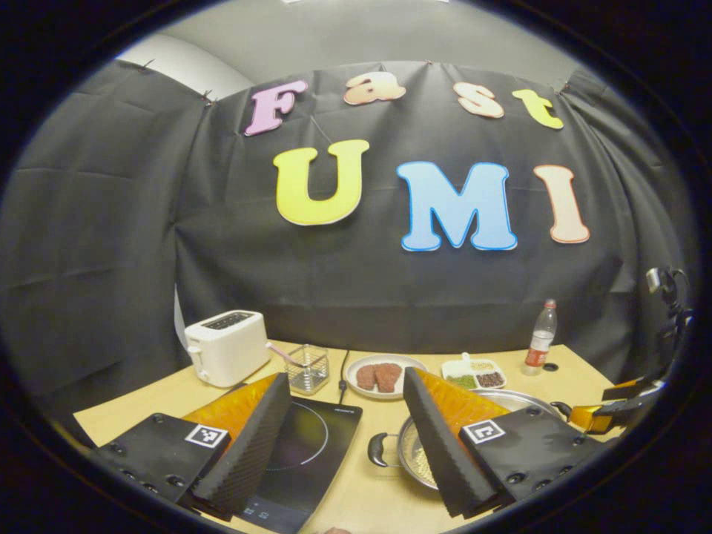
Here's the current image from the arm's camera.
**Question:** Looking at this photo, what's the depth of the surface at [443, 180]?
**Answer:** around 677 mm

**Question:** Estimate, in the real 3D scene, the distance from the surface at [194, 137] to the surface at [454, 104].
**Answer:** around 1269 mm

**Question:** i need the depth for the surface at [274, 215]
**Answer:** around 792 mm

